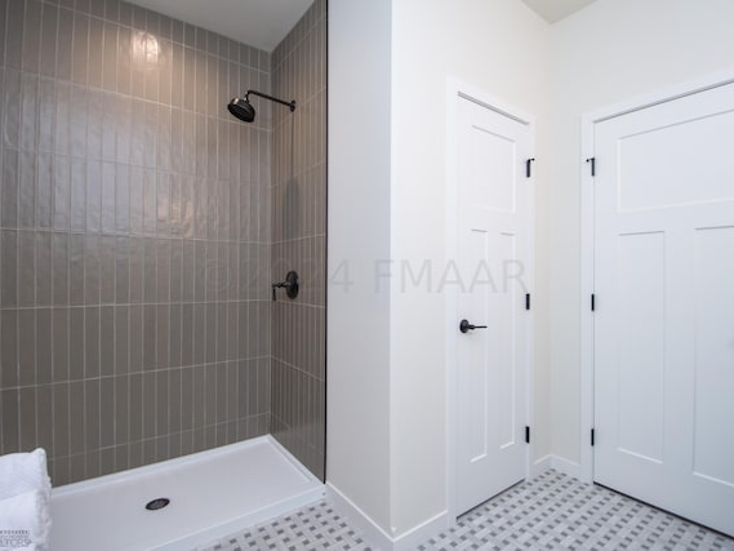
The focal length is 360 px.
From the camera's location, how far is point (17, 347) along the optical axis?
1.82 m

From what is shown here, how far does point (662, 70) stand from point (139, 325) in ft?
10.5

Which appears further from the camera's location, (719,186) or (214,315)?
(214,315)

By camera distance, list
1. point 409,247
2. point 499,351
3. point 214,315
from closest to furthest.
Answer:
point 409,247 → point 499,351 → point 214,315

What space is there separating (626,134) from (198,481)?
3.11 metres

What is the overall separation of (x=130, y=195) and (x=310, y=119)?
1156mm

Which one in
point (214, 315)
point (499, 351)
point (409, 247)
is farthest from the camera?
point (214, 315)

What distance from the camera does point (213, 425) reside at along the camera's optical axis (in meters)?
2.40

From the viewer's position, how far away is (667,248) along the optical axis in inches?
71.9

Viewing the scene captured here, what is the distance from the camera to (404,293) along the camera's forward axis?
1573 millimetres

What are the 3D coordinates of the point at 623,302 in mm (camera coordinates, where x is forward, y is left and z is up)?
(1977, -1417, -148)

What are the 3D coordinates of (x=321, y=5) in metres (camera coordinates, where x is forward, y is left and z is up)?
(2.02, 0.26, 1.54)

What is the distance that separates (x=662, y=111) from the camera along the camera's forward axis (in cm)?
184

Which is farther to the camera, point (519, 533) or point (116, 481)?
point (116, 481)

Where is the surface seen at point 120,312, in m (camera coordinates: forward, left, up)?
(2.08, 1.45, -0.22)

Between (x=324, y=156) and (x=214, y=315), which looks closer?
(x=324, y=156)

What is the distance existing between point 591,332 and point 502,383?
630 millimetres

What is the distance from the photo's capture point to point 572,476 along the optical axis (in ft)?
7.04

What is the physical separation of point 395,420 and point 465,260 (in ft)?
2.75

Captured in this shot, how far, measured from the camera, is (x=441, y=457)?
5.59ft

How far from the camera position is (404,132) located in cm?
155

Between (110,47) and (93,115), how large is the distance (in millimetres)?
421

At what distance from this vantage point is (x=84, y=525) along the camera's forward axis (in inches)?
65.7
